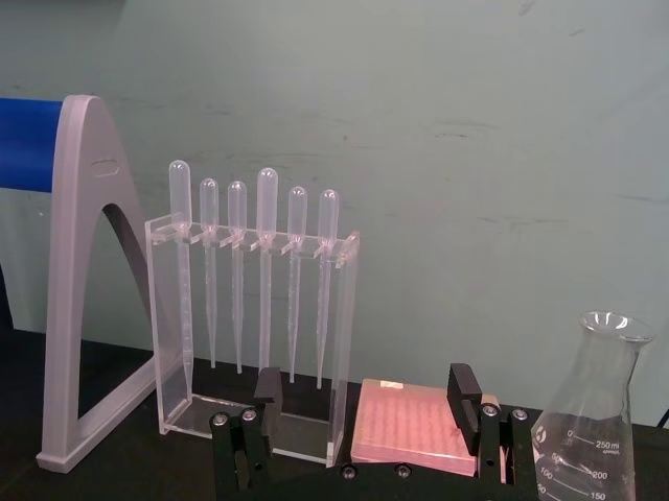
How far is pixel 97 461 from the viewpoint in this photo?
326 mm

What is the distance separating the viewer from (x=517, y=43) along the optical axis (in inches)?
22.92

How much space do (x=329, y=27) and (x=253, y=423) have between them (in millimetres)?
625

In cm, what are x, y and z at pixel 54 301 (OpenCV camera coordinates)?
(-20.5, 3.7, 30.0)

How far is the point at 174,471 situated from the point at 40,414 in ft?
0.50

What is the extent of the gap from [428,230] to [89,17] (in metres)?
0.67

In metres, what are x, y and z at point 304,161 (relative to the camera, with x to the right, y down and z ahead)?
(-0.048, -0.150, 0.683)

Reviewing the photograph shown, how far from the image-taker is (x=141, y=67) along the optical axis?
2.255ft

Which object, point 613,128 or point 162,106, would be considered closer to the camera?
point 613,128

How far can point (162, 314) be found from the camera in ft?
1.09

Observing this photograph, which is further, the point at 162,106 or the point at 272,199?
the point at 162,106

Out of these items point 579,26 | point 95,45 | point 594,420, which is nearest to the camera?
point 594,420

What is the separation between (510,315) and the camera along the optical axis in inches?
27.83

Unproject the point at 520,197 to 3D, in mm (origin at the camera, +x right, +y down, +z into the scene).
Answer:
(292, -84, 643)

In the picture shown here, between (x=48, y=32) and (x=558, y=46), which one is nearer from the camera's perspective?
(x=558, y=46)

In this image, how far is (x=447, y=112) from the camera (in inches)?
24.48

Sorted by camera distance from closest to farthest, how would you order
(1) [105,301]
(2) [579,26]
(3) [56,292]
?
(3) [56,292] < (2) [579,26] < (1) [105,301]

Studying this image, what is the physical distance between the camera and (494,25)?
58.0 cm

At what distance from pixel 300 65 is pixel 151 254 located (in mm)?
451

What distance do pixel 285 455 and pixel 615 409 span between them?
24.7 cm

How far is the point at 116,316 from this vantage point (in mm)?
855

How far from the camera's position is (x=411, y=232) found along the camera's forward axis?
27.16 inches

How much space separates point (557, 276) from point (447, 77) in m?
0.36
